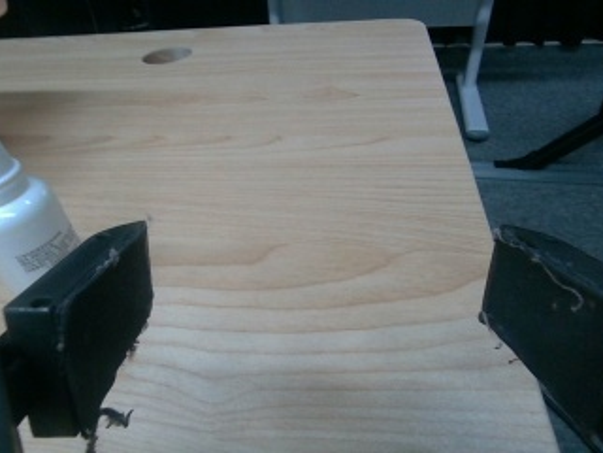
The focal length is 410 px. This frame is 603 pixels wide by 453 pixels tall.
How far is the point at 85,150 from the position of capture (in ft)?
0.864

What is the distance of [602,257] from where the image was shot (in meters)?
0.980

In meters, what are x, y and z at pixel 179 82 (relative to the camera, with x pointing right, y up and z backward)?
(-0.104, 0.123, -0.343)

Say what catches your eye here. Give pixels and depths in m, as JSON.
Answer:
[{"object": "bottle", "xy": [4, 210], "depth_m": 0.131}]

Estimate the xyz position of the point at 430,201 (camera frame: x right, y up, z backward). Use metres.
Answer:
(0.063, 0.012, -0.205)

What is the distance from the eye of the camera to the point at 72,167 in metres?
0.248

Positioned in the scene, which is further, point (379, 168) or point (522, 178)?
point (522, 178)

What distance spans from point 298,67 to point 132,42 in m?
0.221

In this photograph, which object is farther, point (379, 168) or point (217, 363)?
point (379, 168)

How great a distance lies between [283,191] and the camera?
21.6cm

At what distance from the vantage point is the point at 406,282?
0.166 m

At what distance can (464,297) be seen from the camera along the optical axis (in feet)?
0.524

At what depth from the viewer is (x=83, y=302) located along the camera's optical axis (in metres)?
0.065

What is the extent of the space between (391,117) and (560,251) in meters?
0.205

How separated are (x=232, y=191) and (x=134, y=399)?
0.116m

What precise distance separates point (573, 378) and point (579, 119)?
5.543 feet

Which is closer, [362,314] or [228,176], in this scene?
[362,314]

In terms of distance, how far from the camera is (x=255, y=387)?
0.442 feet
